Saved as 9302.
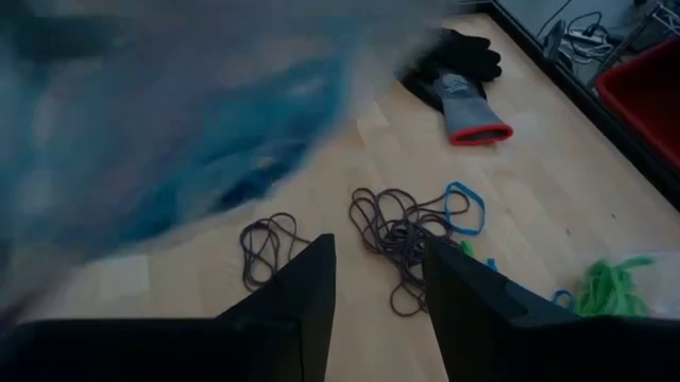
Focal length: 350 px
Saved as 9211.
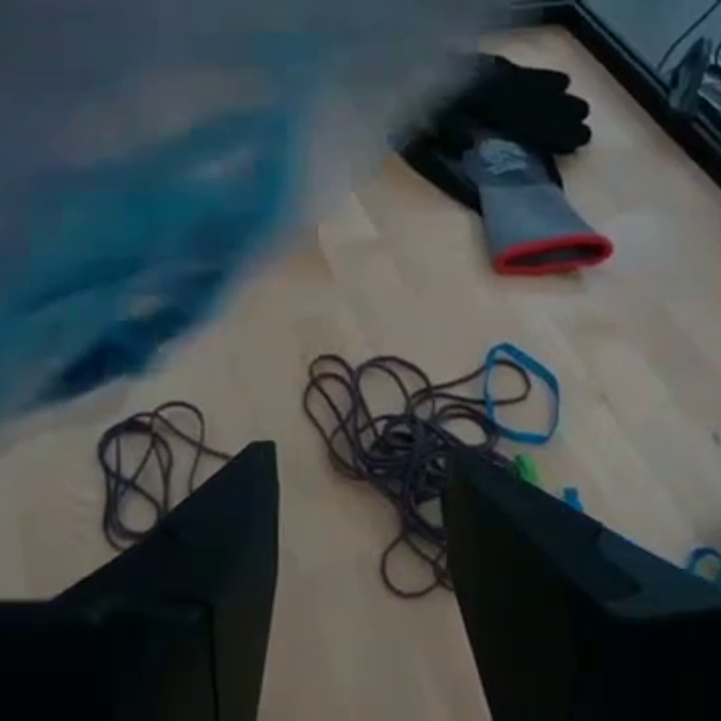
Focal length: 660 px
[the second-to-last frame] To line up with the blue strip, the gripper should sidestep right.
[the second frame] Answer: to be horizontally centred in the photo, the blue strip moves left.
